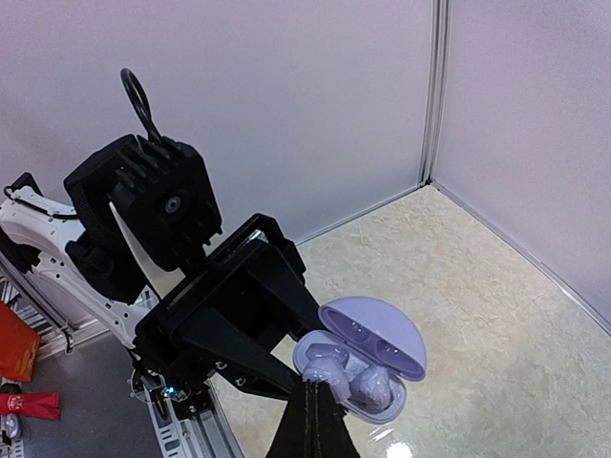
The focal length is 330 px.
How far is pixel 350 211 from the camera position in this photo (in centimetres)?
83.9

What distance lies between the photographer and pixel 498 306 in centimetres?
55.8

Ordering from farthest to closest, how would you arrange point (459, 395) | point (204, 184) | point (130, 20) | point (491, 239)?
point (491, 239) > point (459, 395) > point (130, 20) > point (204, 184)

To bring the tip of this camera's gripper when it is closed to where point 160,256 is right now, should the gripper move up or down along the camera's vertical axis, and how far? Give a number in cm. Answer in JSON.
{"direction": "up", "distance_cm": 4.1}

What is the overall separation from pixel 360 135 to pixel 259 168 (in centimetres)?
24.5

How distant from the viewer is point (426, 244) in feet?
2.302

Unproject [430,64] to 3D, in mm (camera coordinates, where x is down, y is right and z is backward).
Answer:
(-396, 298, -683)

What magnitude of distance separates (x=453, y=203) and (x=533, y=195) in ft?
0.750

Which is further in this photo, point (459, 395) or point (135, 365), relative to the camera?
point (459, 395)

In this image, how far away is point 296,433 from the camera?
0.210 ft

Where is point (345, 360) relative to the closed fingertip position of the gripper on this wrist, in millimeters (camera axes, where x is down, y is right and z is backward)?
(-3, 13, -22)

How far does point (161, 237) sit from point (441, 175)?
0.872m

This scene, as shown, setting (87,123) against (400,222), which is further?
(400,222)

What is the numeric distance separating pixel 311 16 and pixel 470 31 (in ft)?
1.180

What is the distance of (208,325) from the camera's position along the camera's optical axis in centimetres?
14.0

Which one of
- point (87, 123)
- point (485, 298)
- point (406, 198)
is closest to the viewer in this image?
point (87, 123)

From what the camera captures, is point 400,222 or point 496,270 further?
point 400,222

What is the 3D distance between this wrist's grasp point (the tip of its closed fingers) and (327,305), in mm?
35

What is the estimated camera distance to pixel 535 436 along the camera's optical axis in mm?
363

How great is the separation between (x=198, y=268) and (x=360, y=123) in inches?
24.01

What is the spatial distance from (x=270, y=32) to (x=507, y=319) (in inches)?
26.77

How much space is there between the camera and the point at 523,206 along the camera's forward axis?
631 millimetres

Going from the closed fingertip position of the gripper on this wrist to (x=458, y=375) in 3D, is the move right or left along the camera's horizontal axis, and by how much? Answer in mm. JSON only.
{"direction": "right", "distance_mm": 257}

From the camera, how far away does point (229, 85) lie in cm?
50.3

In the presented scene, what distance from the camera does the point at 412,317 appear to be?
57.2cm

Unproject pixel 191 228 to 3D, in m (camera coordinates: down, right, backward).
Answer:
(0.000, -0.047, -0.127)

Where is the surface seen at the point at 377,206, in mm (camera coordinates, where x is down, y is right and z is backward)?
(-55, 184, -836)
